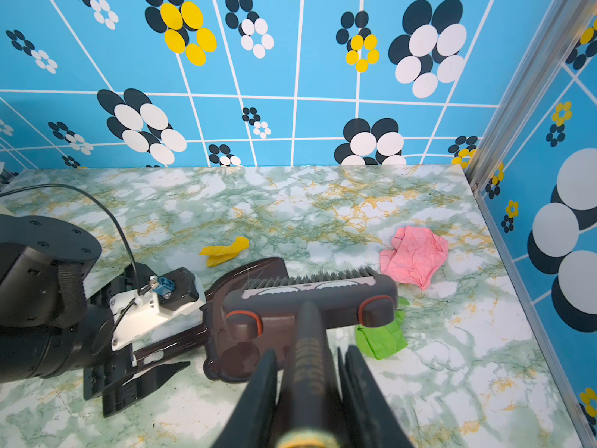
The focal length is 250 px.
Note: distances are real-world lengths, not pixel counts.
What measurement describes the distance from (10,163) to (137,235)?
1.533 feet

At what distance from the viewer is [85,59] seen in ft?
1.516

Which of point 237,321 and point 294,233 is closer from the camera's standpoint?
point 237,321

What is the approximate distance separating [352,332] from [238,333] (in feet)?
0.800

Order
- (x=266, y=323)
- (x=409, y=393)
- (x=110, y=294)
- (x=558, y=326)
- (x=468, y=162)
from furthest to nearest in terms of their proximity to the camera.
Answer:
(x=468, y=162) → (x=558, y=326) → (x=409, y=393) → (x=110, y=294) → (x=266, y=323)

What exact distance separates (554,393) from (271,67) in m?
0.604

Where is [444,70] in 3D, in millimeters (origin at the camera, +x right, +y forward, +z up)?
(248, 410, 245)

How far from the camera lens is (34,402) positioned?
14.42 inches

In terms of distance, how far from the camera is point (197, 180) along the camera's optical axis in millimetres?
595

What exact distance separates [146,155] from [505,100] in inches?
29.96

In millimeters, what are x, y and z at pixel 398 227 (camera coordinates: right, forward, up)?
(190, 467, -6)

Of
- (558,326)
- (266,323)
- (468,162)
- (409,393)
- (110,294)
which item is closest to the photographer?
(266,323)

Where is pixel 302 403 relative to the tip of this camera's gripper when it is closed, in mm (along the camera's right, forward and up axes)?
(-1, -26, 2)

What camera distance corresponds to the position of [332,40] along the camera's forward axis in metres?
0.398

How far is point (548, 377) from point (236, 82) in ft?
2.083

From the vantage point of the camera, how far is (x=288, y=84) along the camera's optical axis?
1.505 ft

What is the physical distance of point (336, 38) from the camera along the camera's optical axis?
1.295 ft

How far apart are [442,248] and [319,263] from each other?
0.202 metres

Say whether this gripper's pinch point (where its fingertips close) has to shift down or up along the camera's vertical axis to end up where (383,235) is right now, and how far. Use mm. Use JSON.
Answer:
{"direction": "up", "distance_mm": 29}

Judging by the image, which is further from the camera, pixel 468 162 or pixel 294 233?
pixel 468 162

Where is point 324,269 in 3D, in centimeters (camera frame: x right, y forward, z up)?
(4.7, 43.5, -7.4)

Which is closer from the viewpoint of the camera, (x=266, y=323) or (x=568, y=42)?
(x=266, y=323)

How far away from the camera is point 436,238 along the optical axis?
40.3 cm

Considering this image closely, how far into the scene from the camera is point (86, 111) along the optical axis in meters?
0.541

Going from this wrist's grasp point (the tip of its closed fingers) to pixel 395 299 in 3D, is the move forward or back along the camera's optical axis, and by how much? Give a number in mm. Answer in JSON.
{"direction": "forward", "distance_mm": 84}

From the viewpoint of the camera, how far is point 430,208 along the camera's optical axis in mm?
485

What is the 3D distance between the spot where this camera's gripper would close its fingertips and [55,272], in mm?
208
